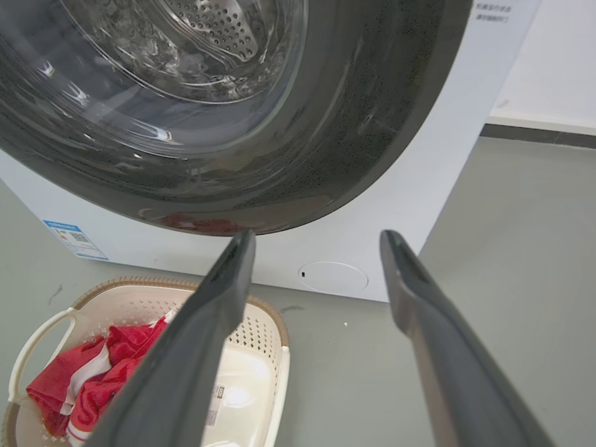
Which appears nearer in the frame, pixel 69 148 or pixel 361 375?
pixel 69 148

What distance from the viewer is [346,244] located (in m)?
0.440

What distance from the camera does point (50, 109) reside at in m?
0.332

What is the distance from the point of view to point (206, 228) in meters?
0.398

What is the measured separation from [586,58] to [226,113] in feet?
2.909

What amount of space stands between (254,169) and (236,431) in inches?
15.28

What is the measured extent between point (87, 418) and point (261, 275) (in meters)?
0.297

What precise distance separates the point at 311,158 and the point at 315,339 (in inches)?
14.51

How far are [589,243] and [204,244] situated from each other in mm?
796

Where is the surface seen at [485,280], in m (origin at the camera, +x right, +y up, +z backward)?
(0.367, -0.112, -0.604)

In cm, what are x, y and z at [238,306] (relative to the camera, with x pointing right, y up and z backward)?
(-1.8, -2.4, -9.4)

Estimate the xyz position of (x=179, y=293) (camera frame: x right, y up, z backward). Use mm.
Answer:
(-172, -101, -466)

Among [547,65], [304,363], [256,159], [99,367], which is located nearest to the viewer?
[256,159]

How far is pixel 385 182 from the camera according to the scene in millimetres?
335

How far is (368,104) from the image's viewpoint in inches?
9.11

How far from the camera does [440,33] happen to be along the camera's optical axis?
7.01 inches

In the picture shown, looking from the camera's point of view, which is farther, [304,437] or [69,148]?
[304,437]

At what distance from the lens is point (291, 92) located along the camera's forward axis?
0.862 feet

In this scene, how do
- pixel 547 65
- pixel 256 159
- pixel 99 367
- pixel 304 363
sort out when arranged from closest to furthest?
1. pixel 256 159
2. pixel 99 367
3. pixel 304 363
4. pixel 547 65

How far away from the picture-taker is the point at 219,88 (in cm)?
33.8

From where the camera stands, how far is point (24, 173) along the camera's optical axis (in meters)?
0.449

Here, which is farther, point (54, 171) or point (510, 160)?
point (510, 160)

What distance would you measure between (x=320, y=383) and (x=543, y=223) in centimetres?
61.2
